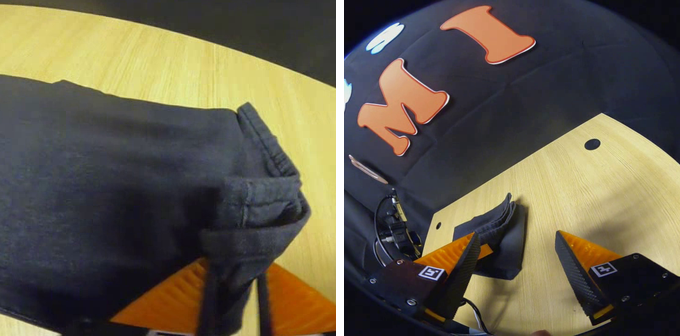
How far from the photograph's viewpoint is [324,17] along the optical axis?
316mm

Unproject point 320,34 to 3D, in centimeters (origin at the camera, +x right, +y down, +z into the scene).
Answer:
(24.6, -26.1, 35.3)

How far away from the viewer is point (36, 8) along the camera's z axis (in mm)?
390

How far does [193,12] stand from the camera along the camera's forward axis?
377 millimetres

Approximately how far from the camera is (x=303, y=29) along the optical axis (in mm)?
354

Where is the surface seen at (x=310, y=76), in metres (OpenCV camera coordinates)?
(0.280, -0.211, 0.459)

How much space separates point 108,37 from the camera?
14.96 inches

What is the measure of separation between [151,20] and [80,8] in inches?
5.57

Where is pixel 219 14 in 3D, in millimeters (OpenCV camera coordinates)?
(69, -283, 371)

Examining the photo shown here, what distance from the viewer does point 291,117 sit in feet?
1.247

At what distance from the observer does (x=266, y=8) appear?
33.6 centimetres

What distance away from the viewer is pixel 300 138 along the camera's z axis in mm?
359

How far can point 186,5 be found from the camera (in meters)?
0.365
